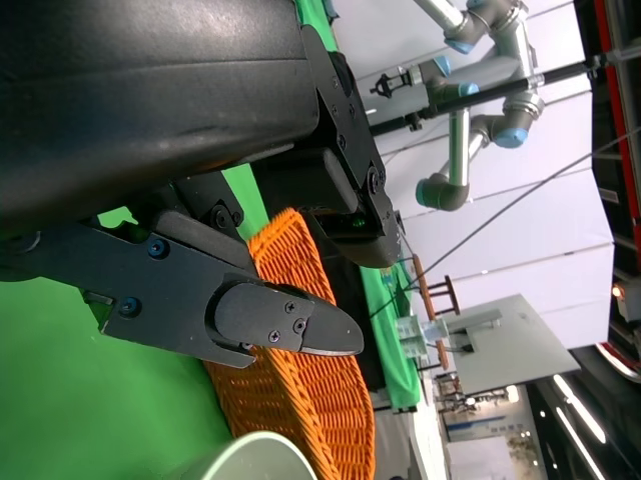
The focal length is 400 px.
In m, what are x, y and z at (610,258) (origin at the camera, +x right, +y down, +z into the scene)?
(1.273, 0.082, 1.749)

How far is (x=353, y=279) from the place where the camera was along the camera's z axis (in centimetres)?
88.8

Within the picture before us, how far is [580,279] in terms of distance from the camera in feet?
5.930

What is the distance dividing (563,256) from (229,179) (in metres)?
1.773

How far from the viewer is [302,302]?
11.2 centimetres

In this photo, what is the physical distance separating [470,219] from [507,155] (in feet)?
1.050

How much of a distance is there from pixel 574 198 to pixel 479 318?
763 mm

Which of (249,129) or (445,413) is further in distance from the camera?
(445,413)

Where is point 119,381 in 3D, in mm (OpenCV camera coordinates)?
(-133, 90, 249)

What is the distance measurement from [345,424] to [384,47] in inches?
58.14

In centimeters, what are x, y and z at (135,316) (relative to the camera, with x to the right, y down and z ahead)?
(-4.1, 1.6, 8.3)

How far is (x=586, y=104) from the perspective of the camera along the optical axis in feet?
5.211

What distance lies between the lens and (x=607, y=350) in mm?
4118

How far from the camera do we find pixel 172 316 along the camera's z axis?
0.089 m

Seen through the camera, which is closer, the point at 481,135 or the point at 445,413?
the point at 481,135

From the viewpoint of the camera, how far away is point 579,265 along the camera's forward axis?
1781 millimetres

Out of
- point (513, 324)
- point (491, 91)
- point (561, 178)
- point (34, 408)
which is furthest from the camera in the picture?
point (561, 178)

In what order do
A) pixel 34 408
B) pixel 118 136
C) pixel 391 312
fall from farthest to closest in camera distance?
pixel 391 312 → pixel 34 408 → pixel 118 136

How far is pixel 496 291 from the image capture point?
1.883m

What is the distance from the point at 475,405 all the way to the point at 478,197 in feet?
11.301

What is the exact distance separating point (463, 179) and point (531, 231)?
636 mm

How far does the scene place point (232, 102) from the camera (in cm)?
7.1
